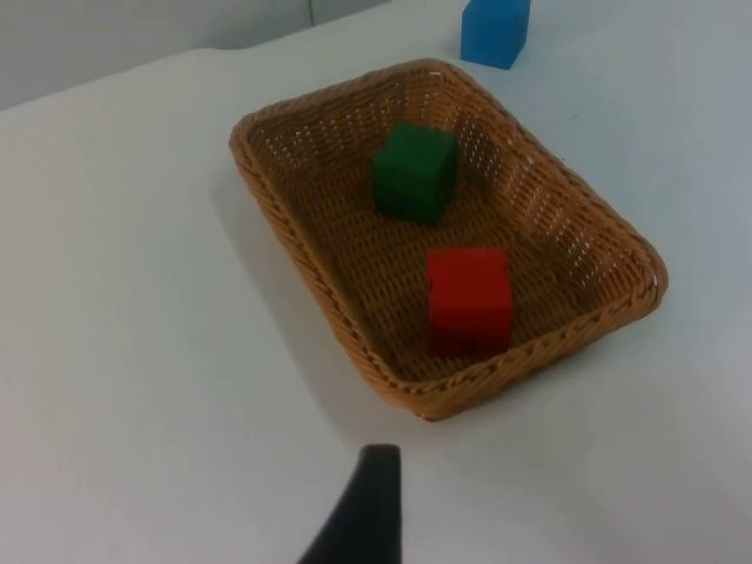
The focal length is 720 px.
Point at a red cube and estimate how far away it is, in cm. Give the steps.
Position in the image: (468, 279)
Endpoints: (470, 249), (470, 355)
Size in pixels = 355 - 249 = 106 px
Actual size ≈ 6.6 cm
Depth = focal length * actual size / size in pixels = 720 * 6.6 / 106 = 44.8 cm
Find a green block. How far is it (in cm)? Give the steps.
Position in the image: (416, 161)
Endpoints: (406, 218), (423, 127)
Size in pixels = sqrt((423 - 406)^2 + (218 - 127)^2) = 93 px
Actual size ≈ 6.7 cm
Depth = focal length * actual size / size in pixels = 720 * 6.7 / 93 = 51.9 cm
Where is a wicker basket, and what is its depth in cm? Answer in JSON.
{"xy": [589, 276], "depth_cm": 47.6}
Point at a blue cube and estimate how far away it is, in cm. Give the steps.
Position in the image: (495, 24)
Endpoints: (462, 31), (527, 35)
Size in pixels = sqrt((527 - 462)^2 + (35 - 31)^2) = 65 px
Actual size ≈ 6.3 cm
Depth = focal length * actual size / size in pixels = 720 * 6.3 / 65 = 69.8 cm
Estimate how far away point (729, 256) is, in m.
0.519
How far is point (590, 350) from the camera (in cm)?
47.2
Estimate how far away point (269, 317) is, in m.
0.502
